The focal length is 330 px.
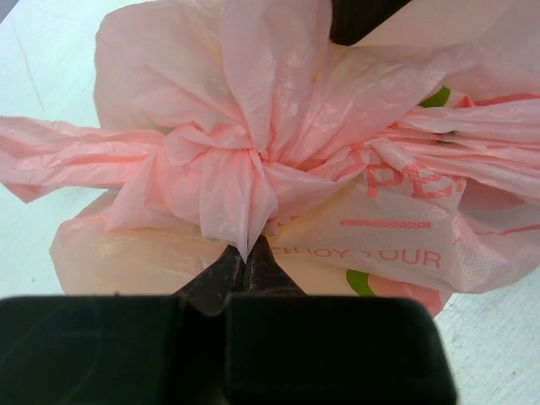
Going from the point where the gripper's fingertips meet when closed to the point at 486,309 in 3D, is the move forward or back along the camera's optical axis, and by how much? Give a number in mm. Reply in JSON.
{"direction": "forward", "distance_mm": 66}

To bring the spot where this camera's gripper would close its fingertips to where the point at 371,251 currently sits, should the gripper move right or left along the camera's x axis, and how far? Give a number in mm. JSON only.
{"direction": "right", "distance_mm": 51}

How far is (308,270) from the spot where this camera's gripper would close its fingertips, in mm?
29

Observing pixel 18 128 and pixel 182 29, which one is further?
pixel 18 128

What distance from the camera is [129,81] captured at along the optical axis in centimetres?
13.2

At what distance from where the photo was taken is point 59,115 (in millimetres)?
285

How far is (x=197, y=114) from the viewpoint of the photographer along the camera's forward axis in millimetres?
123

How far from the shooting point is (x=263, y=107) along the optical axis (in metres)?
0.114

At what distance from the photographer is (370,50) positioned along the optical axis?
0.409ft

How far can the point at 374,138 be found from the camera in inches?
5.06

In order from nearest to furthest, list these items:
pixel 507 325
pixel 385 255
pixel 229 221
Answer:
pixel 229 221, pixel 385 255, pixel 507 325

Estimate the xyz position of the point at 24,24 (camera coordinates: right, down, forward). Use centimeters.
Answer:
(-22.0, -16.6, 30.2)

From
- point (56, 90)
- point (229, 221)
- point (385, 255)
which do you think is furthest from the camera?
point (56, 90)

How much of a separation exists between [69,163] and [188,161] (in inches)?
2.46

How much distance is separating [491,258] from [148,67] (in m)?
0.156

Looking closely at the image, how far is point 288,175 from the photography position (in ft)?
0.389

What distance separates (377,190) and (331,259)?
38mm

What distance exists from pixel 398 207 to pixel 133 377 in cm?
11.9

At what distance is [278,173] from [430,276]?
0.080 meters

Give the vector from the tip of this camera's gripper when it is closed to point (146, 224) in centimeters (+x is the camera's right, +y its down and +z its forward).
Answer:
(-4.8, -0.8, 0.2)

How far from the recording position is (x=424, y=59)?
0.118 meters

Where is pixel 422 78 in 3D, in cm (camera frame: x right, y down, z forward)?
(5.7, -4.6, 11.7)

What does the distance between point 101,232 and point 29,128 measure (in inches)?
2.31

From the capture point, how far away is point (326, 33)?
0.381 feet

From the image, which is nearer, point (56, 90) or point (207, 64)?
point (207, 64)

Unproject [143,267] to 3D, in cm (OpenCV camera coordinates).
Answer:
(-5.8, 3.0, 16.1)
